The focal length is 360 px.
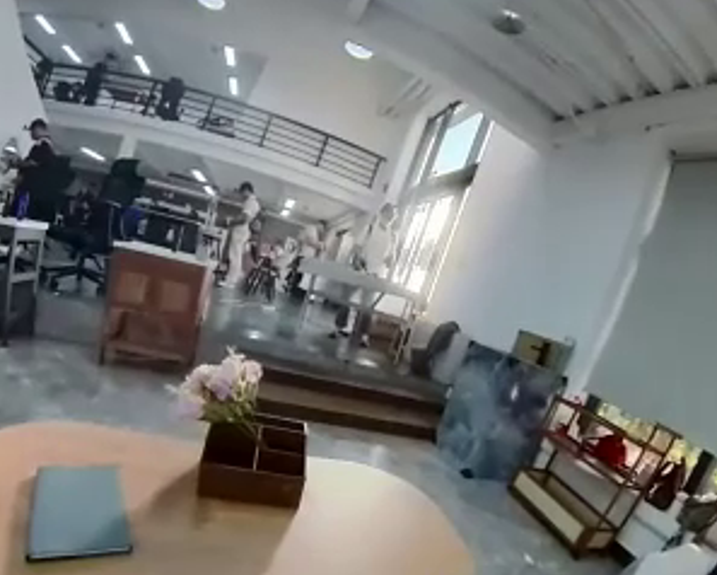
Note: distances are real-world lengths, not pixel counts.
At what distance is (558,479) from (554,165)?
8.254ft

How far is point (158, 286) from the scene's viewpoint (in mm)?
2195

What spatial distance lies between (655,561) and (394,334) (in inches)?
130.51

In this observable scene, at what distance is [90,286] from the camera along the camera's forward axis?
2855 mm

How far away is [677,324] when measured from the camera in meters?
1.607

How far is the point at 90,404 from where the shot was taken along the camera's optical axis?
5.199ft

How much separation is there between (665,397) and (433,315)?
8.230 feet

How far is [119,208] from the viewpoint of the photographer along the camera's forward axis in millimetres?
2849

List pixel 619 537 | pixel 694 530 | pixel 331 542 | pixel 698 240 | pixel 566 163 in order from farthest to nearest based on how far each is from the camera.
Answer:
pixel 566 163, pixel 698 240, pixel 619 537, pixel 694 530, pixel 331 542

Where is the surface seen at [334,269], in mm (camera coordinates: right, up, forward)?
(-214, 163, 3332)

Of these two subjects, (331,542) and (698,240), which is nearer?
(331,542)

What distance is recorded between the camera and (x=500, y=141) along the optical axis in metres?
3.764

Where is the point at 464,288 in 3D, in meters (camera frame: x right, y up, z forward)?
(1.020, 0.016, 3.496)

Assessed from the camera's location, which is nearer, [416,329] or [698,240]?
[698,240]

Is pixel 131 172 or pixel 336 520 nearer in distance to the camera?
pixel 336 520

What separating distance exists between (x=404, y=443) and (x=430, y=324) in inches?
66.45

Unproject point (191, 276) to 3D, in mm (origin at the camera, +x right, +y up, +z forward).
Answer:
(-1014, 101, 2239)

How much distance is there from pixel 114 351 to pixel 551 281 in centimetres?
301.6

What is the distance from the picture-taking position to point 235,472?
567mm

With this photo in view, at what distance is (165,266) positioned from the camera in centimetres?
219.1

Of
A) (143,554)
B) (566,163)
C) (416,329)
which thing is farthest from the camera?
(416,329)

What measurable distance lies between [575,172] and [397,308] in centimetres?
219.5

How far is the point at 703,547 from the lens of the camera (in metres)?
0.817
